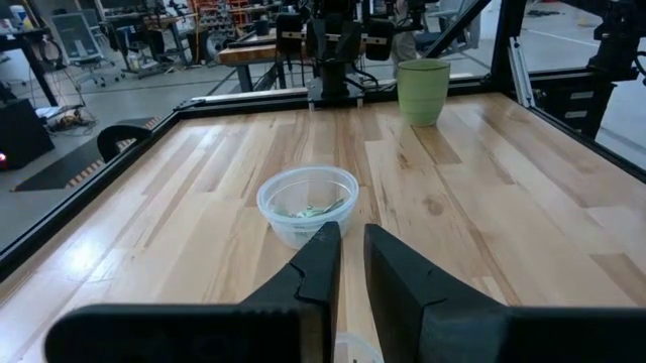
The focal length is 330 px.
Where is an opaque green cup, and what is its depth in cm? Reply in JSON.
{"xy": [422, 74], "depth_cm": 54.0}
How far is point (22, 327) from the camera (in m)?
0.298
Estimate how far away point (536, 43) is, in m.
3.451
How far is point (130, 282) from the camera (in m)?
0.332
